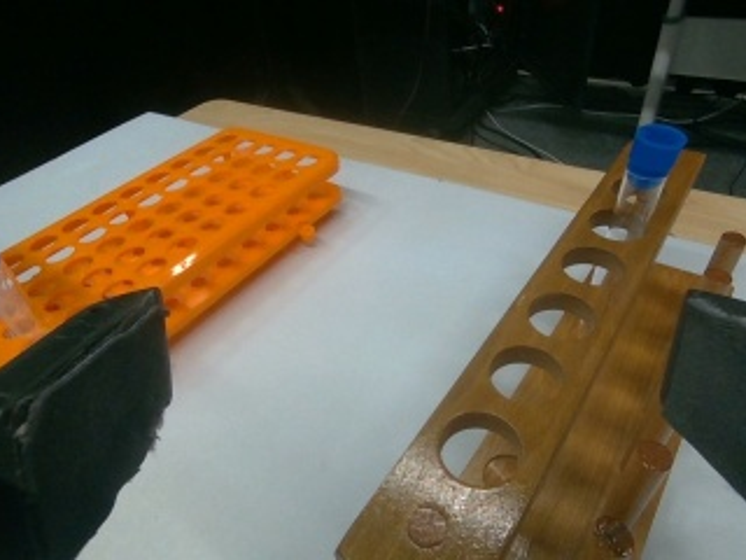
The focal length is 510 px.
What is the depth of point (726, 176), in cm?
144.5
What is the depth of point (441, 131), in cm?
169.2
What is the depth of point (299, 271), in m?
0.345
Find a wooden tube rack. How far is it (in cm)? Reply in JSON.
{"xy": [514, 505], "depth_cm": 12.8}
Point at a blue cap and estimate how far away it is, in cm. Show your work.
Position in the image: (660, 138)
Edges: (641, 177), (666, 127)
Size in the image = sqrt((666 - 641)^2 + (177 - 127)^2) = 56 px
True size: about 2.0 cm
Depth = focal length * true size / size in the image = 510 * 2.0 / 56 = 18.2 cm
